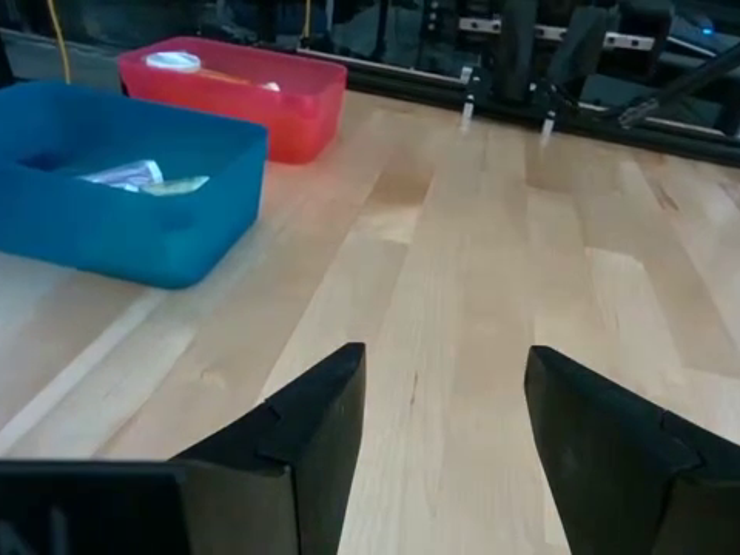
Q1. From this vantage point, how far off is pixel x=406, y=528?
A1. 19.9 cm.

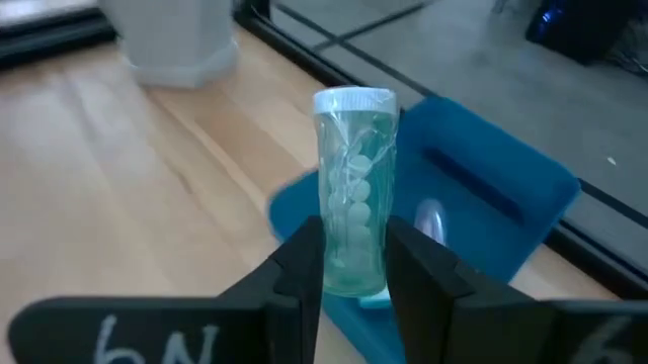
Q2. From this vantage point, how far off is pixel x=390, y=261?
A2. 9.4 cm.

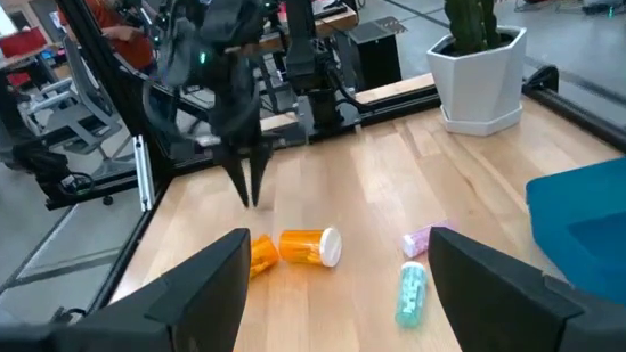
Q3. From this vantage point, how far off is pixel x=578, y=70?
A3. 263.8 cm.

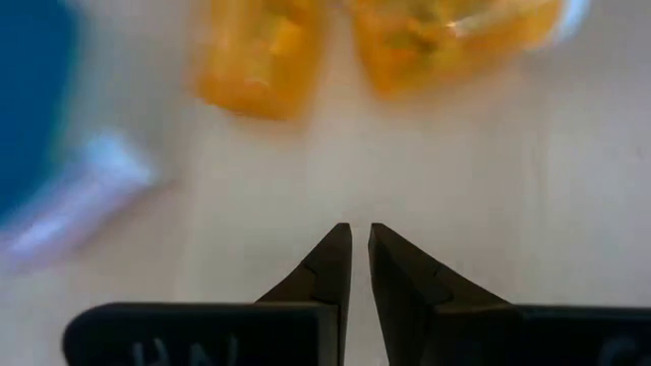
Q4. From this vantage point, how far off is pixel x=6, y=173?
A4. 12.6 cm.

